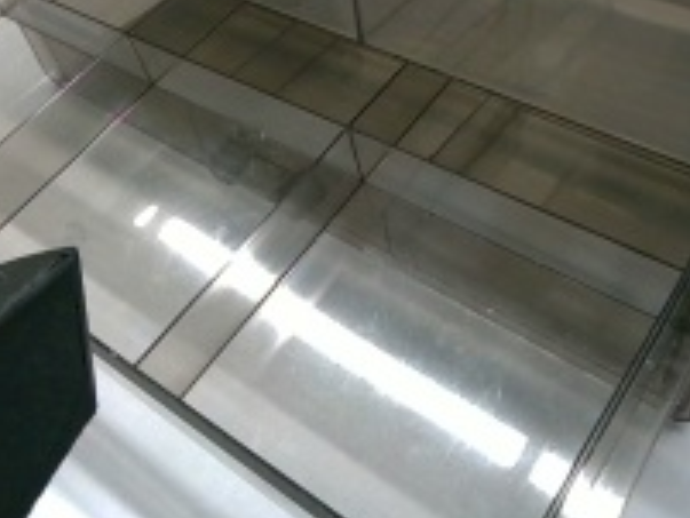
Prompt: please estimate depth for pixel [434, 492]
No need to be exact. Reply in plain English.
Response: The estimated depth of pixel [434, 492] from the camera is 6 inches.

Prompt: Range to pixel [310, 348]? No need to be exact. Reply in plain English.
Response: Measured from the camera, pixel [310, 348] is 7 inches away.

Prompt: Could you check which is nearer to the camera, pixel [255, 142] or pixel [437, 488]? Reply in plain English.
Response: Of pixel [255, 142] and pixel [437, 488], the one in front from the camera's view is pixel [437, 488].

Prompt: In this photo, does pixel [139, 413] lie less than 4 inches from the point the shot was taken from? Write 1 for yes and 0 for no.
Response: 0

Prompt: Now find how far pixel [437, 488] is from pixel [283, 355]. No need to be exact. Reply in plain English.
Response: The distance separating pixel [283, 355] and pixel [437, 488] is roughly 2 inches.

